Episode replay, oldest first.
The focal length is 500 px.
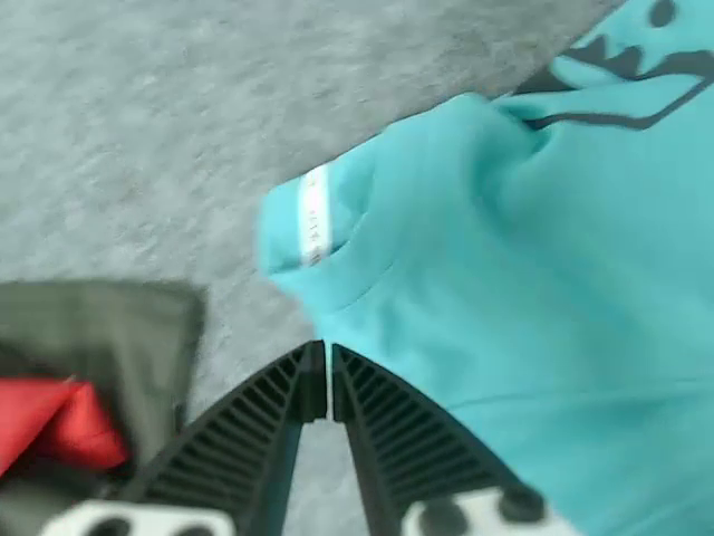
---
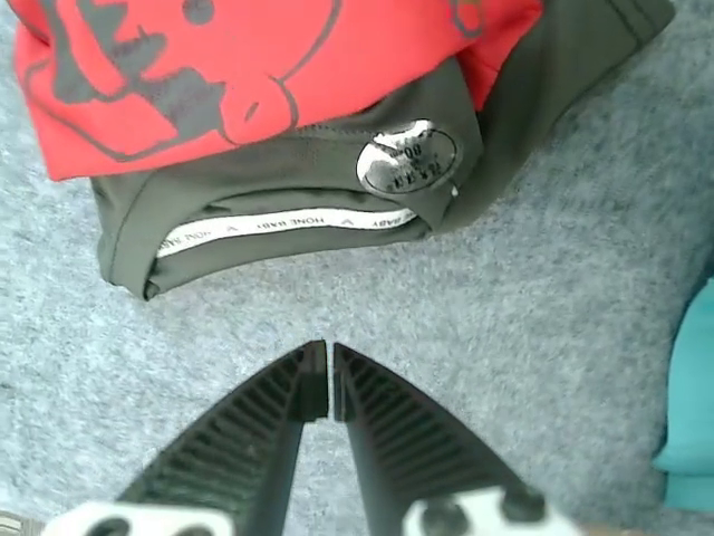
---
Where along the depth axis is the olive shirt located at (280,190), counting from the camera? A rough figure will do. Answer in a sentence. Looking through the camera, the olive shirt located at (280,190) is about 18cm away.
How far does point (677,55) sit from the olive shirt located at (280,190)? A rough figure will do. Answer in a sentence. The direct distance between the olive shirt located at (280,190) and point (677,55) works out to 16cm.
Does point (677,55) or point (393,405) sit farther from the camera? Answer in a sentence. Of point (677,55) and point (393,405), the one with the larger depth is point (677,55).
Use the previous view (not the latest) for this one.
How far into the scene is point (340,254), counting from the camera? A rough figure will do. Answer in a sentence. The z-distance from the camera to point (340,254) is 20cm.
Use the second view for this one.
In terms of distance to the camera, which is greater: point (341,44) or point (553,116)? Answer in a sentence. Of point (341,44) and point (553,116), the camera is farther from point (553,116).
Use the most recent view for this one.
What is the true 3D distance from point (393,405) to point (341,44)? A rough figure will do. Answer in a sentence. Measured point to point, point (393,405) and point (341,44) are 10cm apart.
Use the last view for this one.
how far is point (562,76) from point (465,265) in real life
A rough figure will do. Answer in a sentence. Between point (465,265) and point (562,76), the distance is 8cm.
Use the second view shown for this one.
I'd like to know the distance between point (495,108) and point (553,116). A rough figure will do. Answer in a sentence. Point (553,116) lies at a distance from point (495,108) of about 2cm.
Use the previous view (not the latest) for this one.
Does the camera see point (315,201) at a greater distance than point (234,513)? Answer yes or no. yes
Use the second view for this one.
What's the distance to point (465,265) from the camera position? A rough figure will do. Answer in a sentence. Point (465,265) sits 22cm from the camera.
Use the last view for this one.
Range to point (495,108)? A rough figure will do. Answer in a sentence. From the lens, point (495,108) is about 20cm away.
